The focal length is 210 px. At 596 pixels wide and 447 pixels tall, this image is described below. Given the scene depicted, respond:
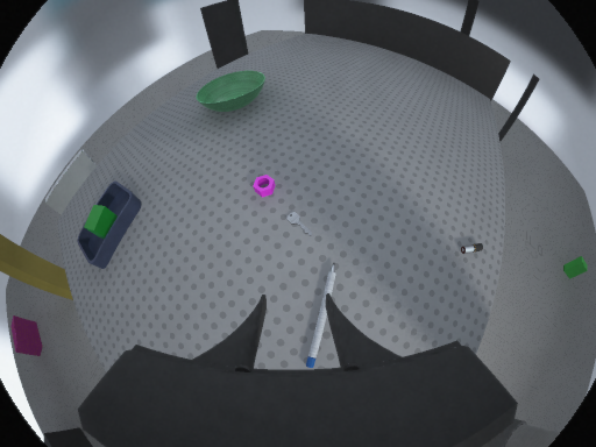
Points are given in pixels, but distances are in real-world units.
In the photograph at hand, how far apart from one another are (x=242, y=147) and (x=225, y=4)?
6.946 ft

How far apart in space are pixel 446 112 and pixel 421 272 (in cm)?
53.9

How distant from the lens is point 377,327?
247 millimetres

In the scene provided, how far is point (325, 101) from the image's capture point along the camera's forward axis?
0.478 meters

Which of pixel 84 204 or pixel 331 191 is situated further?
pixel 84 204

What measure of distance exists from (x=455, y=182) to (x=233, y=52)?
7.902ft

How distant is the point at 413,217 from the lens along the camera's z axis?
1.046 ft

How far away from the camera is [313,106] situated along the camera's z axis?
469mm

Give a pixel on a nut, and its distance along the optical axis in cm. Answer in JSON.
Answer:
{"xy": [263, 182], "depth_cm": 35.7}

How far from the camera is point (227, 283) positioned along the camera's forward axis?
28.7 cm

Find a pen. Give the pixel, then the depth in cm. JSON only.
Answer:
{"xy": [321, 319], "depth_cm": 24.9}

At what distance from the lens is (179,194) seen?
1.200ft

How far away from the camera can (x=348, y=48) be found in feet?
2.370

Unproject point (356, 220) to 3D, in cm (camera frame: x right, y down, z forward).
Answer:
(9.3, -0.5, 32.2)

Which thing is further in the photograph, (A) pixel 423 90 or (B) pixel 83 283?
(A) pixel 423 90

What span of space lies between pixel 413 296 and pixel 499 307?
1.429 m

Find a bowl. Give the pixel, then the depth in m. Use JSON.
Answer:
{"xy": [231, 90], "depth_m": 0.517}

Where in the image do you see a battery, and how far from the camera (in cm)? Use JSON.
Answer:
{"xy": [472, 248], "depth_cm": 27.0}

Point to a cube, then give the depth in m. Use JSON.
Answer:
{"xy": [100, 220], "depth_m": 0.291}

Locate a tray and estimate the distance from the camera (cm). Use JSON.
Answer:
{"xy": [119, 229], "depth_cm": 31.8}

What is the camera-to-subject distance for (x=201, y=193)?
0.362m

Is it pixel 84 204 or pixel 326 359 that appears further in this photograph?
pixel 84 204

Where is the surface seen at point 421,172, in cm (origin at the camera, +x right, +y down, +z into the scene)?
(24.9, -10.2, 36.1)
